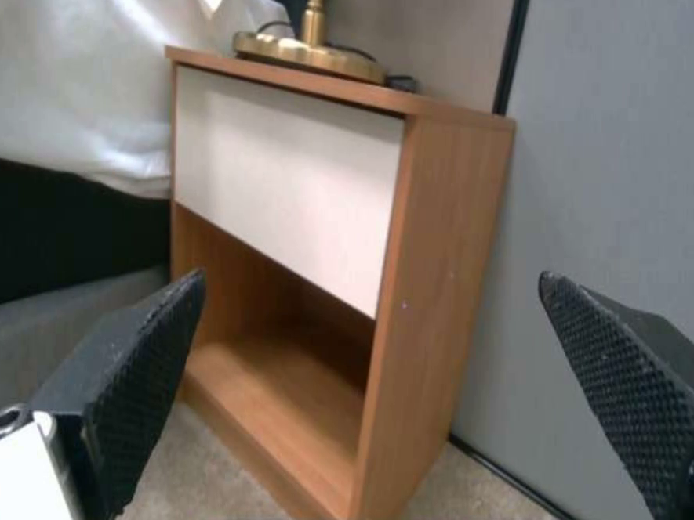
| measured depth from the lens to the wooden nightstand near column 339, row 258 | 13.9 inches |
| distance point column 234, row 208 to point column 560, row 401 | 19.9 inches |
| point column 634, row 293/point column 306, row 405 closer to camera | point column 634, row 293 |
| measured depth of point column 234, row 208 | 17.3 inches |
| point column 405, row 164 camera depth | 11.8 inches |
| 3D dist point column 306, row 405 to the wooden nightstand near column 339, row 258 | 12.4 inches |
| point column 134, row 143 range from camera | 19.2 inches |
